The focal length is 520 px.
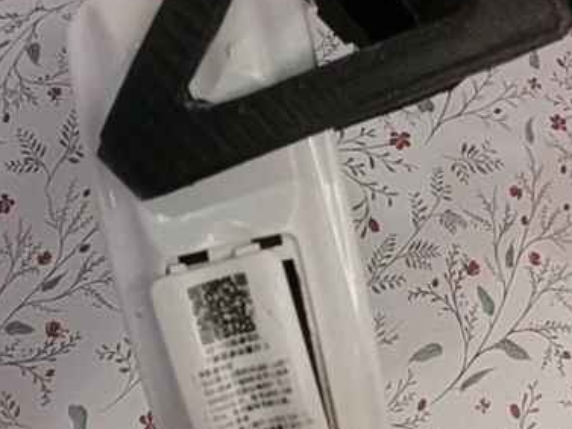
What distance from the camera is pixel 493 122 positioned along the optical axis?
1.379ft

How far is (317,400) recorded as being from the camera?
9.2 cm

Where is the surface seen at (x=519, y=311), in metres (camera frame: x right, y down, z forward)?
(0.172, 0.071, 0.350)

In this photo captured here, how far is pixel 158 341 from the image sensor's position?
0.093m

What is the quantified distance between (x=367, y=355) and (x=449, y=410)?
261 millimetres

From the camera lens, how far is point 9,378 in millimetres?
306

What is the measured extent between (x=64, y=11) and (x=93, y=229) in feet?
0.793

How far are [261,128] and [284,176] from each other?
0.042 feet

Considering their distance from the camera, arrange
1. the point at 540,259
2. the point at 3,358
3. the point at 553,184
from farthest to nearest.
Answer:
the point at 553,184, the point at 540,259, the point at 3,358

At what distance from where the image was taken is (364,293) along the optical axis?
0.098 m

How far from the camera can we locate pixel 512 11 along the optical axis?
74mm

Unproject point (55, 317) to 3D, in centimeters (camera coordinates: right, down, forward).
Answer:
(-15.8, 7.1, 32.7)

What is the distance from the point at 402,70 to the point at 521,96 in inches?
16.49

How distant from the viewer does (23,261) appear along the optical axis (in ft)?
1.119

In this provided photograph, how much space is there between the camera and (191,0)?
7.9 centimetres

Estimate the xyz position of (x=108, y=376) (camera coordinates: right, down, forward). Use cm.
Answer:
(-11.5, 10.6, 31.3)

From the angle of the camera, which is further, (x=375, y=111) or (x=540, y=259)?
(x=540, y=259)

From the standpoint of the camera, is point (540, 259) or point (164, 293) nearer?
point (164, 293)

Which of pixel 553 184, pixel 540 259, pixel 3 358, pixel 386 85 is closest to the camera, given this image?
pixel 386 85

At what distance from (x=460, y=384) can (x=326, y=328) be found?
27.3 centimetres

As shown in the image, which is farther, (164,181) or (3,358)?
(3,358)

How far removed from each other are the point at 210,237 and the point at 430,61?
0.048 m

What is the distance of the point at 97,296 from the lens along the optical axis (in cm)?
33.5
